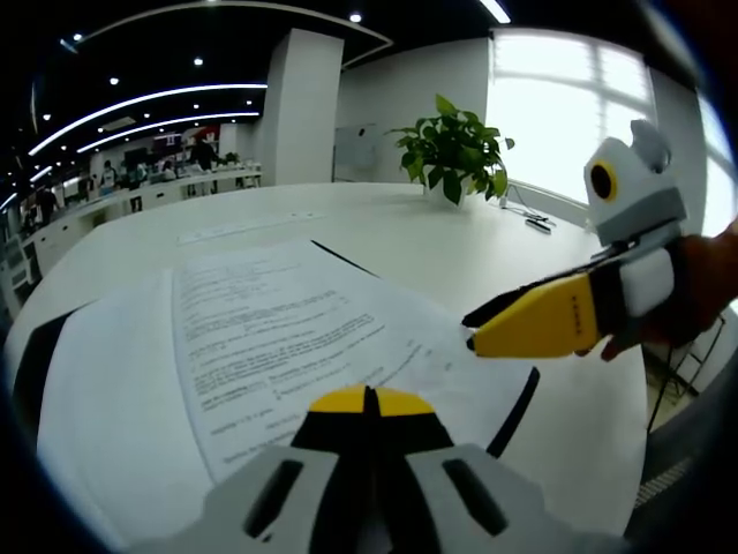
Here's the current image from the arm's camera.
### Which one is deeper in the image, the spot at (475, 304) or the spot at (205, 124)?
the spot at (205, 124)

### Which one is deeper in the image, the spot at (443, 171) or the spot at (288, 179)?
the spot at (288, 179)

### distance from camera to the spot at (396, 77)? (in centimetres)
244 cm

### Find out if the spot at (385, 84) is farther than 500 cm from the camera
True or false?
false

